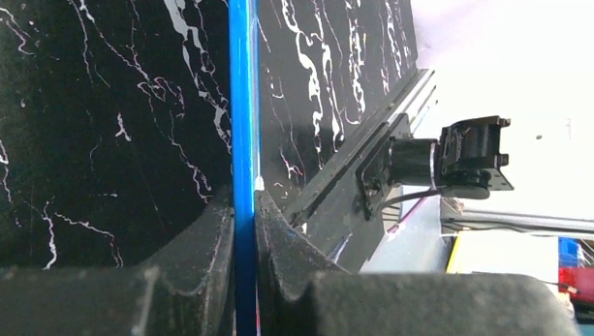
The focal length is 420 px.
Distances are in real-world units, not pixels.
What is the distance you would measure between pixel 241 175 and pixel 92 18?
0.147 meters

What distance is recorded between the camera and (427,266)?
2.605 feet

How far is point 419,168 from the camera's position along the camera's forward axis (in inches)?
21.52

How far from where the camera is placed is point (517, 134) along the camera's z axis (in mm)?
476

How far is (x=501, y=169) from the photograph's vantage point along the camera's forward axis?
48.2 centimetres

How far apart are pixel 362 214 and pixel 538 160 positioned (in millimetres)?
193

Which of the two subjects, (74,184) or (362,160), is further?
(362,160)

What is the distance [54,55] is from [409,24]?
606 mm

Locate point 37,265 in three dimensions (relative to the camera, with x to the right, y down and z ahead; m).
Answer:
(-0.119, 0.045, 0.182)

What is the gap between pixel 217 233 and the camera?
0.317 feet

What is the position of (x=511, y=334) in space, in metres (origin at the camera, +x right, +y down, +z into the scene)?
(0.015, 0.012, 0.033)

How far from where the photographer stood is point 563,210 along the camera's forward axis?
2.620 feet

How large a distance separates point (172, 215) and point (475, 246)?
0.794 metres

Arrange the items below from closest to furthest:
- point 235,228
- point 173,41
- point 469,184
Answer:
point 235,228 < point 173,41 < point 469,184

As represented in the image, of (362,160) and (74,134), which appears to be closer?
(74,134)

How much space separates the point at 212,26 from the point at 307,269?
241mm

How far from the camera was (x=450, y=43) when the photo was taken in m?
0.739

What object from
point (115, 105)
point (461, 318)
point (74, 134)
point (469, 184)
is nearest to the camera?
point (461, 318)

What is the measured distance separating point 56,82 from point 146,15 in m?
0.072

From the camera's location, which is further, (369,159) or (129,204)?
(369,159)

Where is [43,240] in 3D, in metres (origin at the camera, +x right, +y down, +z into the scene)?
(-0.118, 0.034, 0.184)

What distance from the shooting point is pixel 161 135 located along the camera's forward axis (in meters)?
0.244

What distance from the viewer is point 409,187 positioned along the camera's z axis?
2.116 feet
